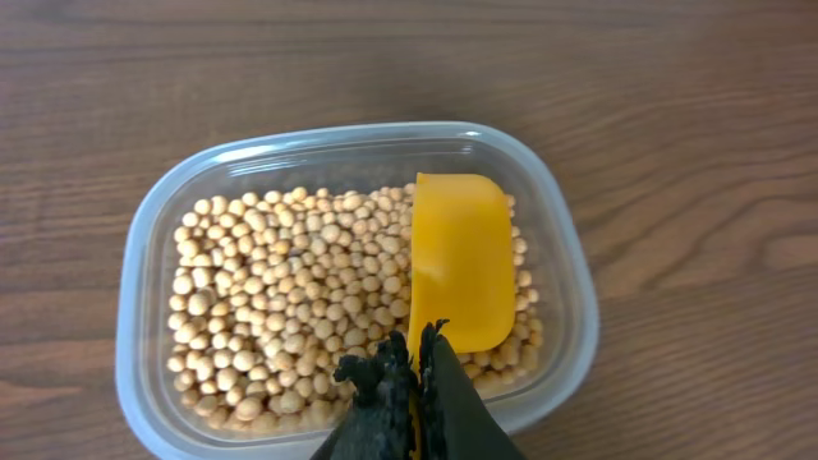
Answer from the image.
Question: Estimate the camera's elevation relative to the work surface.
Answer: It's 8.3 in up.

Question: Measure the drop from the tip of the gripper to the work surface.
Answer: The drop is 4.4 in.

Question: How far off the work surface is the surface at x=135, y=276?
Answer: It's 2.9 in up.

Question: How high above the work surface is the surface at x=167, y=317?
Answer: It's 2.5 in up.

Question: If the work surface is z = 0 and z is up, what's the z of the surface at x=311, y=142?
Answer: Its height is 2.9 in.

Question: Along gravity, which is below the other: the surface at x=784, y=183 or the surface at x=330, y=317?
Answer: The surface at x=784, y=183 is lower.

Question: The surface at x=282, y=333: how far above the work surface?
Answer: It's 2.2 in up.

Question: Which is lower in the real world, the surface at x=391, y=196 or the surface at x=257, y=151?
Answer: The surface at x=391, y=196 is lower.

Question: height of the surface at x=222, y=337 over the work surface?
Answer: It's 2.4 in up.

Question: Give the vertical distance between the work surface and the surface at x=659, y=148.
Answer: It's 0.0 in up.

